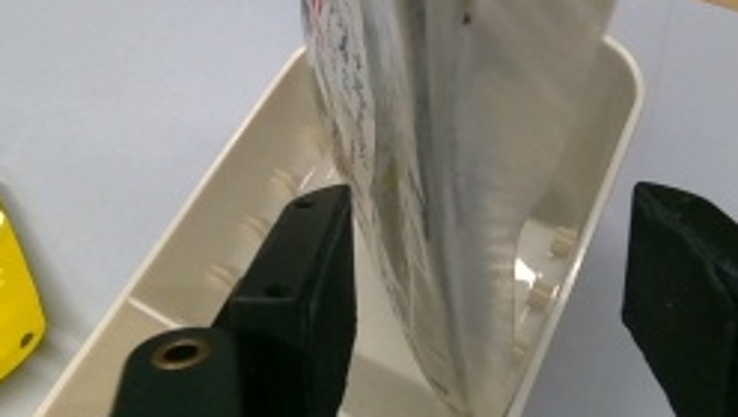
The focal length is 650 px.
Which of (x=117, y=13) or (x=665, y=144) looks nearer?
(x=665, y=144)

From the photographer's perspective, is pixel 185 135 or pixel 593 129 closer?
pixel 593 129

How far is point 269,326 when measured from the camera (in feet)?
0.239

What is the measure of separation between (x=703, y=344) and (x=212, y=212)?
8.56 inches

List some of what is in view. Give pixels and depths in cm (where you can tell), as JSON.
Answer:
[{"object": "tray", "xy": [194, 278], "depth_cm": 26.7}, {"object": "bag", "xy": [462, 55]}]

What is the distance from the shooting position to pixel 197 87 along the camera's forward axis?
0.347 m

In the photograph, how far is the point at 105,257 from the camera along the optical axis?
31.1 cm

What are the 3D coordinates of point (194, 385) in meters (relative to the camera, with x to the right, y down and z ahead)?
(-0.016, 0.017, 0.064)

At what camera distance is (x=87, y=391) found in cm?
24.0

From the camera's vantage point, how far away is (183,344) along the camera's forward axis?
0.232ft

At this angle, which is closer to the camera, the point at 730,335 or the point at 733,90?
the point at 730,335

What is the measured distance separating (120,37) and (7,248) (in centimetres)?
13.1

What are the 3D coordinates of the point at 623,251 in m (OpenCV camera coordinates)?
(0.113, 0.019, 0.277)

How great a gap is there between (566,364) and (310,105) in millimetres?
158

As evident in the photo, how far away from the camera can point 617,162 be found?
197 mm

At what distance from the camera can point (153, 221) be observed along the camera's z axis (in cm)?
31.6

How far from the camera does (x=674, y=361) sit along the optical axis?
83 mm

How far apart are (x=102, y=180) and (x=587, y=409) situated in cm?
24.8
